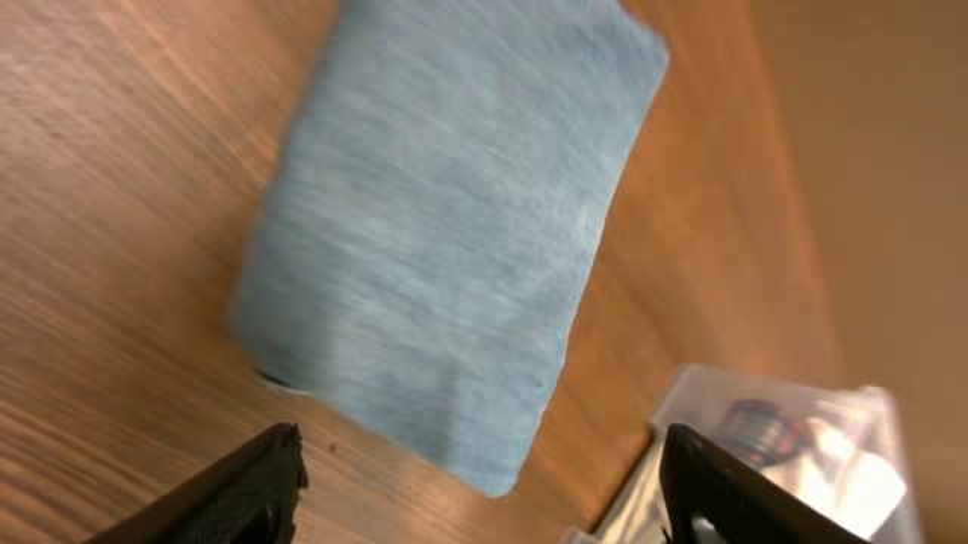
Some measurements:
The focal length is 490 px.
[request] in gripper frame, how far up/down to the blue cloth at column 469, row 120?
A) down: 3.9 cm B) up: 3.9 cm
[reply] B
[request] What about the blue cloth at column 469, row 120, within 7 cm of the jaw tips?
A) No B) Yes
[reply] A
